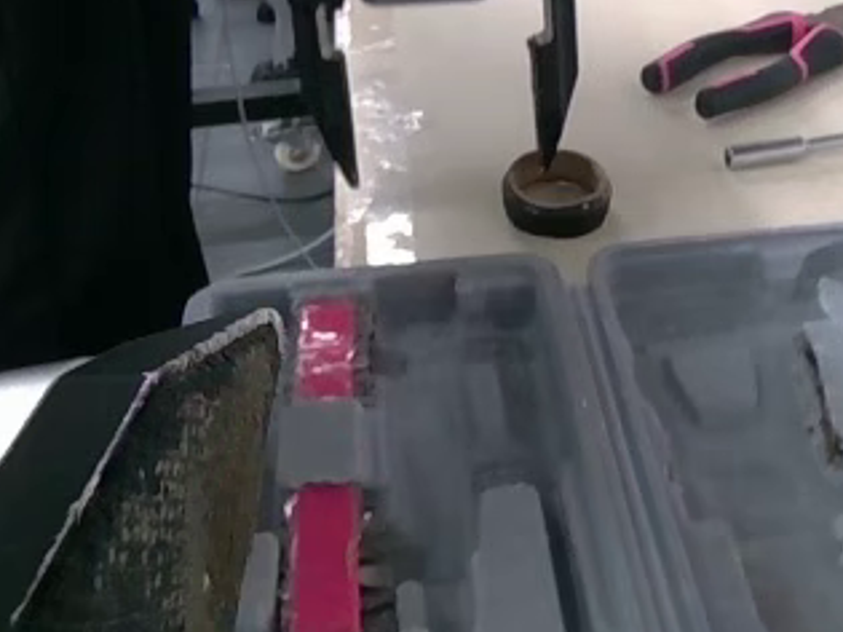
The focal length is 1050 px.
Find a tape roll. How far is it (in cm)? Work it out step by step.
Position in the image: (563, 199)
Endpoints: (504, 194), (611, 194)
Apparent span = 611 - 504 = 107 px
True span: about 4.0 cm
Depth = focal length * true span / apparent span = 1050 * 4.0 / 107 = 39.3 cm
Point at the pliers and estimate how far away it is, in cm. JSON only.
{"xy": [817, 44], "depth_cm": 47.0}
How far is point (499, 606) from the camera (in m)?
0.249
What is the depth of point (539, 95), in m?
0.379
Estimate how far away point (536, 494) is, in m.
0.275
